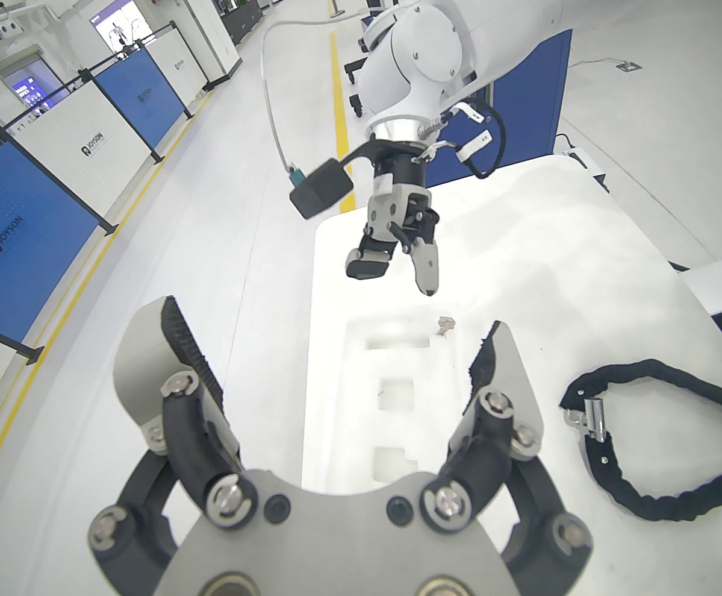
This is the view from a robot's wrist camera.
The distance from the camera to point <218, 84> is 5115 millimetres.
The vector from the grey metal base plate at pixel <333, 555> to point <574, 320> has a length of 498 millimetres.
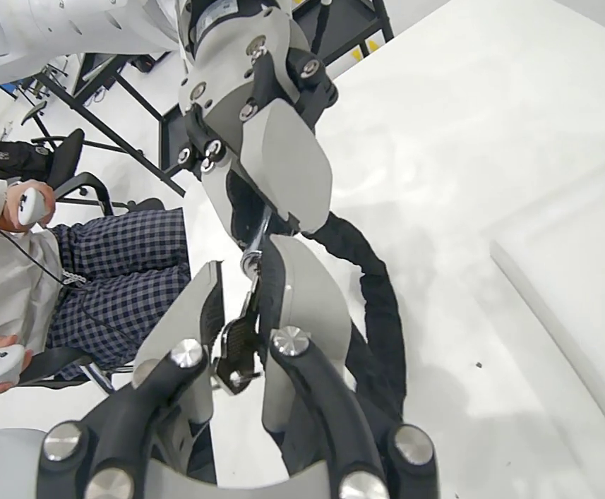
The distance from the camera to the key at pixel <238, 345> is 122 millimetres.
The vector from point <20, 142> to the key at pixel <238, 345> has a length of 2300 millimetres.
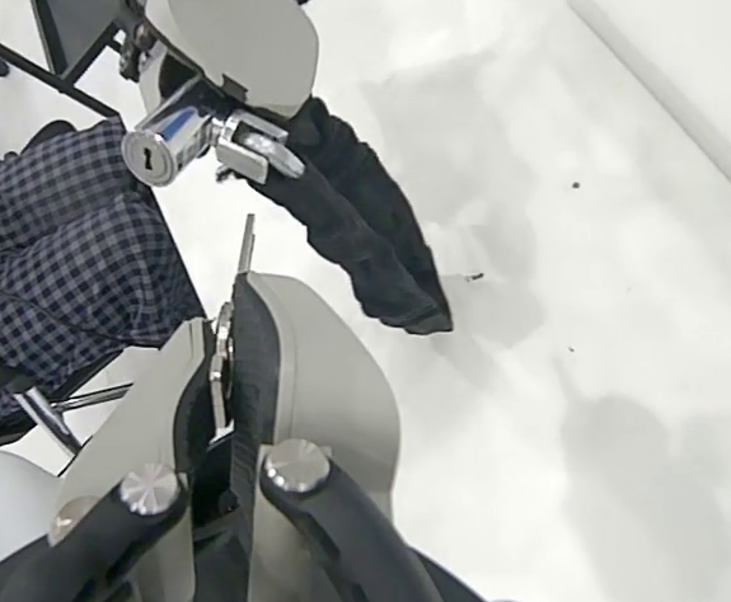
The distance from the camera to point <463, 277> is 445 millimetres.
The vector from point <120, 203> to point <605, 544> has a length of 644 millimetres.
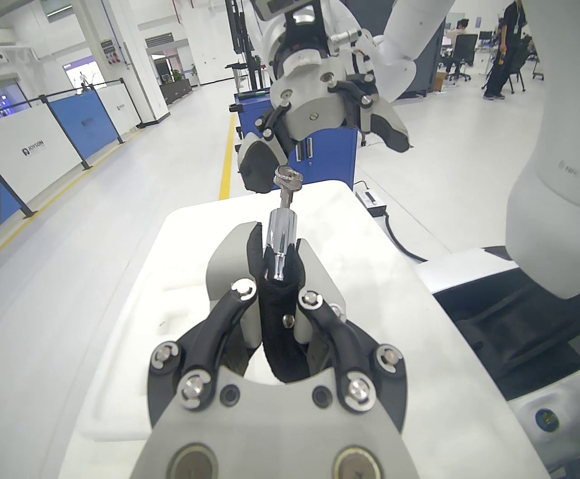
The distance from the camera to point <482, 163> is 1892 millimetres.
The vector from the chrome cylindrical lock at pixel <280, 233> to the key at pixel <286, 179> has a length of 43 millimetres.
